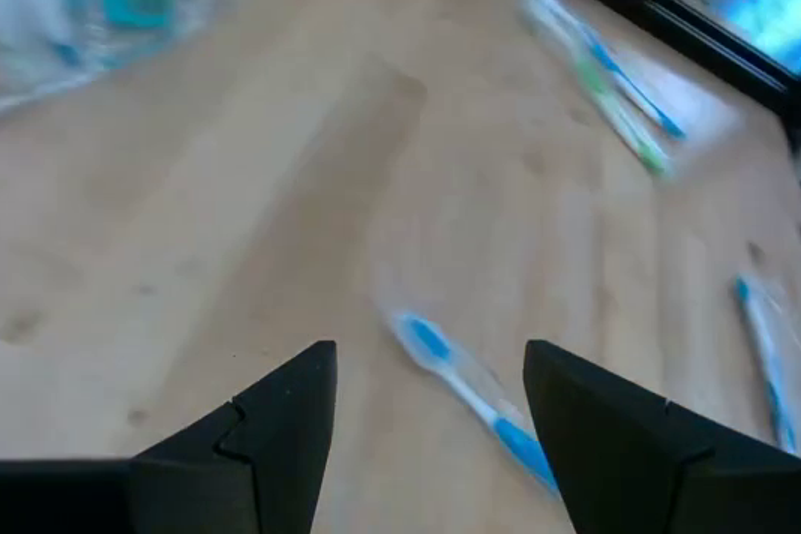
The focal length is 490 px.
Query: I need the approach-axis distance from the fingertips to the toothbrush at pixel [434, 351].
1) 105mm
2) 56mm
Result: 1
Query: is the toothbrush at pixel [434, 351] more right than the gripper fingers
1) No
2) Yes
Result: 2
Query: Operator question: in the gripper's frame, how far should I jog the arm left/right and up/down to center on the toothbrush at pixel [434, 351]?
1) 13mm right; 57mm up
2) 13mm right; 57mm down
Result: 2
